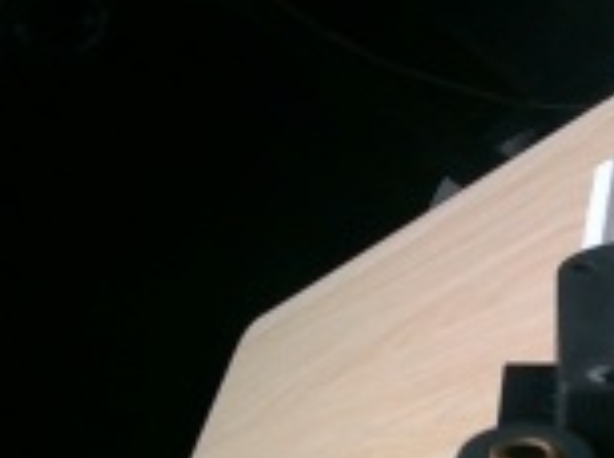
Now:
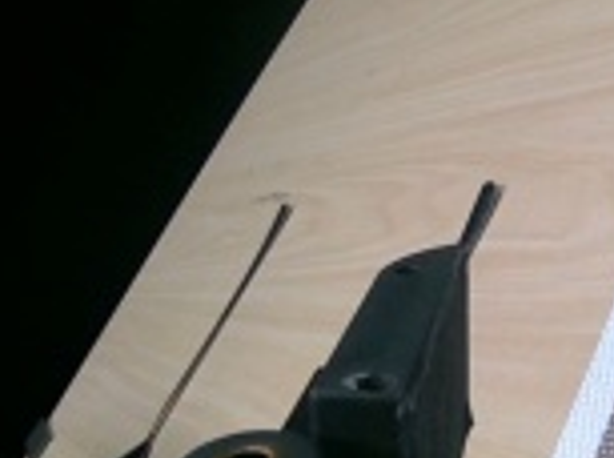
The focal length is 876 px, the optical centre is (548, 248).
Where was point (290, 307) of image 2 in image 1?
out of view
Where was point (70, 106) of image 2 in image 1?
out of view
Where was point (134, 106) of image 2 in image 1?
out of view
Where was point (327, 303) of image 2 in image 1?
out of view
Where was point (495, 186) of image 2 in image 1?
out of view
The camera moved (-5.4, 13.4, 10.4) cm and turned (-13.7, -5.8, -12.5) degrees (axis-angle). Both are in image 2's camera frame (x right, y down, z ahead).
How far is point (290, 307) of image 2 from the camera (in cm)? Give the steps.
In image 1: out of view, so can't triangulate
Depth ≈ 38.8 cm
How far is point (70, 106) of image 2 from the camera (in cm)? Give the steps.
In image 1: out of view, so can't triangulate
Depth ≈ 112.5 cm
